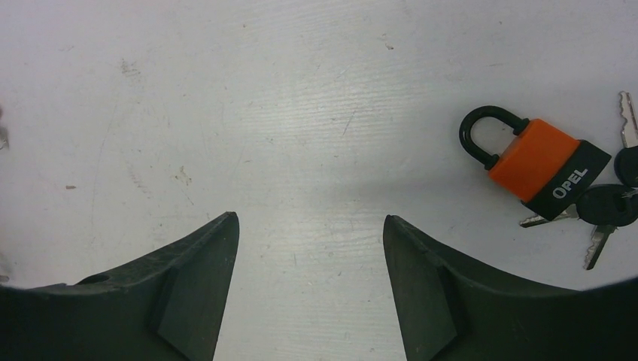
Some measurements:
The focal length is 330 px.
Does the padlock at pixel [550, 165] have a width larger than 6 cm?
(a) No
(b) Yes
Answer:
a
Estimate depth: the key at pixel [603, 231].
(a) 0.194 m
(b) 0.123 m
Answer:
a
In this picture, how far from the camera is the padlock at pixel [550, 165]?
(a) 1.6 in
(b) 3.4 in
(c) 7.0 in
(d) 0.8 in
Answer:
c
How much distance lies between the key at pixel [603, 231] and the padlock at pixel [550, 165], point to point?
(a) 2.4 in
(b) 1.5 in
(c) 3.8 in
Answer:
a
